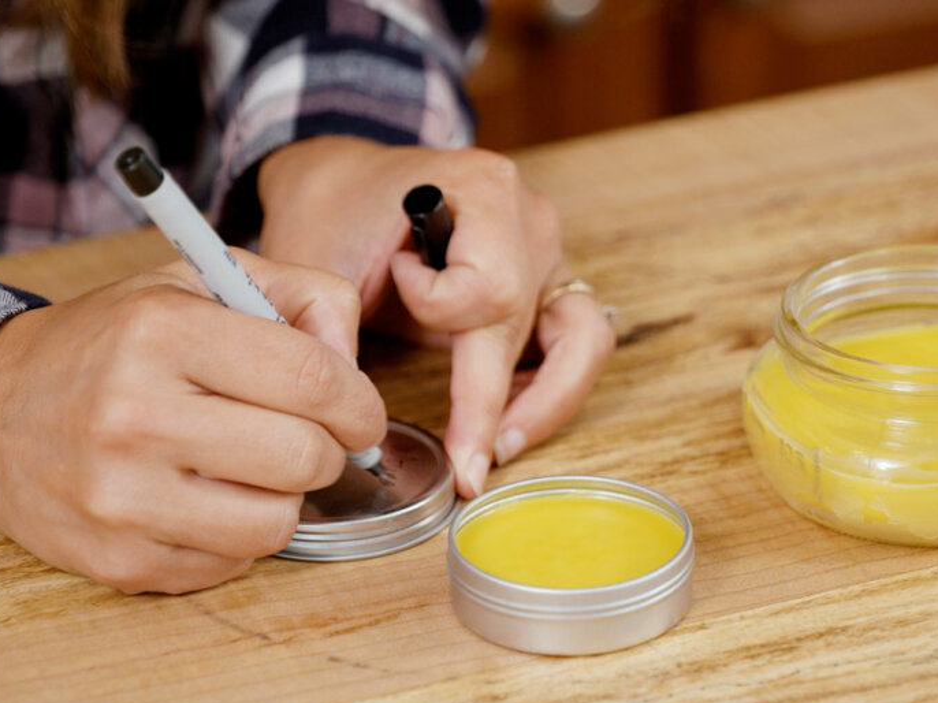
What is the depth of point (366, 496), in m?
0.831
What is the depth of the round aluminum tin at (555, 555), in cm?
77.8
